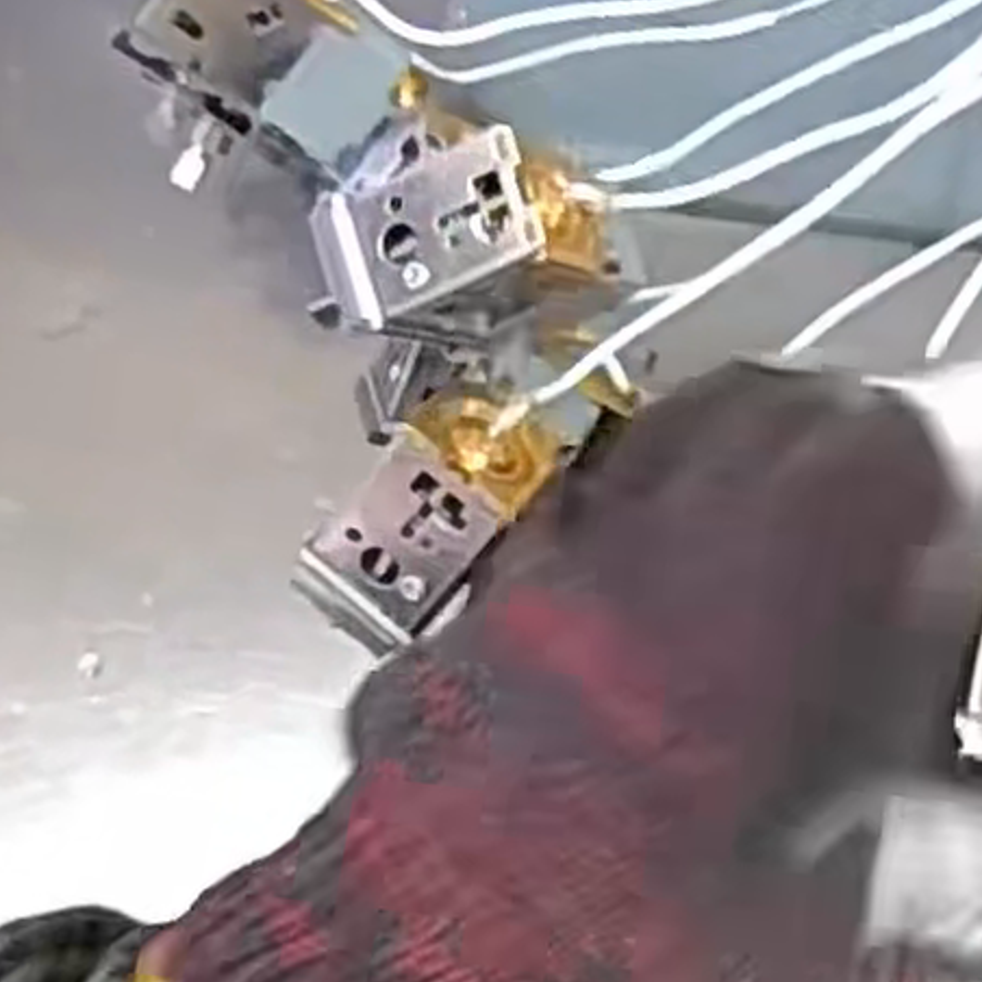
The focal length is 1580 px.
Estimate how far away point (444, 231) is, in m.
0.256
